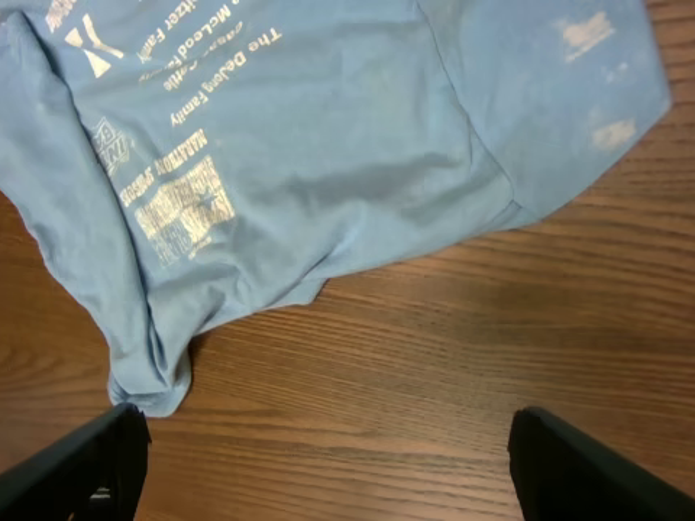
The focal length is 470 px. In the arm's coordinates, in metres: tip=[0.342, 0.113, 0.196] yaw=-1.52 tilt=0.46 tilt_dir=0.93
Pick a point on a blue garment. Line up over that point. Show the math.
Blue garment: pixel (239, 149)
Where the gripper would land: (451, 272)
Error right in the image ≈ -0.148 m
Error up in the image ≈ 0.077 m
Image right, in the arm's axes = (cos(yaw), sin(yaw)) = (cos(-1.52), sin(-1.52)) = (0.051, -0.999)
Image up, in the arm's axes = (-sin(yaw), cos(yaw)) = (0.999, 0.051)
Move = error right × image right + error up × image up = -0.148 × (0.051, -0.999) + 0.077 × (0.999, 0.051) = (0.069, 0.152) m
Target = tip + move = (0.342, 0.113) + (0.069, 0.152) = (0.411, 0.265) m
Length of the move = √(0.069² + 0.152²) = 0.167 m
Lined up to begin with (within 0.02 m)? 0.167 ≥ 0.02, so no
